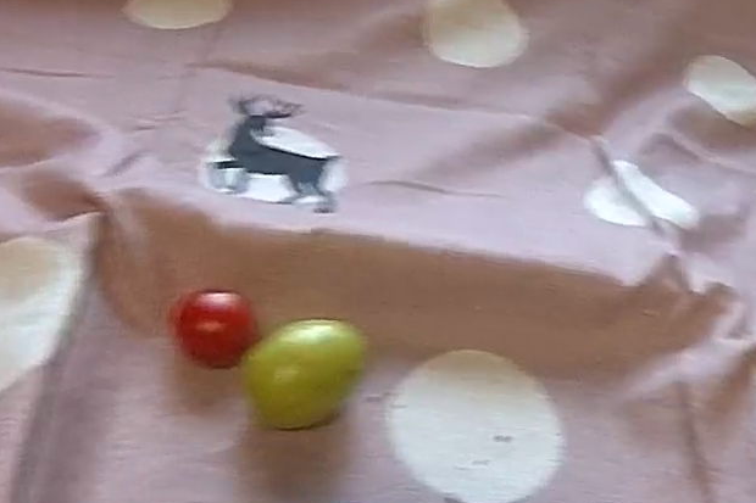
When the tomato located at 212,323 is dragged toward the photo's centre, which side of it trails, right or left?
left

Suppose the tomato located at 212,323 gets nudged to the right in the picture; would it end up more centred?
yes

